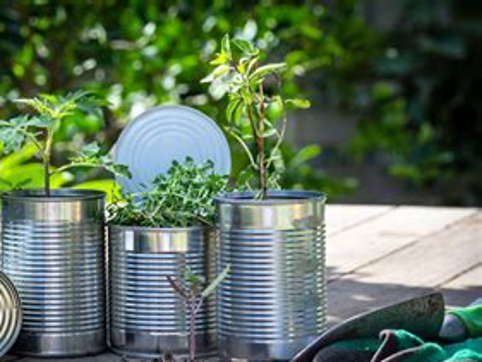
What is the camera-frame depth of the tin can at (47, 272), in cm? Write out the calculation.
Edge pixels: (52, 189), (54, 356)
Physical span across the view ≈ 25.2 cm
Span in pixels = √((54 - 52)² + (356 - 189)²) = 167 px
Focal length ≈ 1400 px
Distance from the camera = focal length × physical span / span in pixels = 1400 × 25.2 / 167 = 211.3 cm
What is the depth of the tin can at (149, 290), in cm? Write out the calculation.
Edge pixels: (160, 228), (160, 355)
Physical span across the view ≈ 18.9 cm
Span in pixels = 355 - 228 = 127 px
Distance from the camera = focal length × physical span / span in pixels = 1400 × 18.9 / 127 = 208.3 cm
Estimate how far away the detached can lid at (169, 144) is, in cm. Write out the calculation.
Edge pixels: (112, 149), (230, 149)
Physical span across the view ≈ 19.0 cm
Span in pixels = 230 - 112 = 118 px
Distance from the camera = focal length × physical span / span in pixels = 1400 × 19.0 / 118 = 225.4 cm
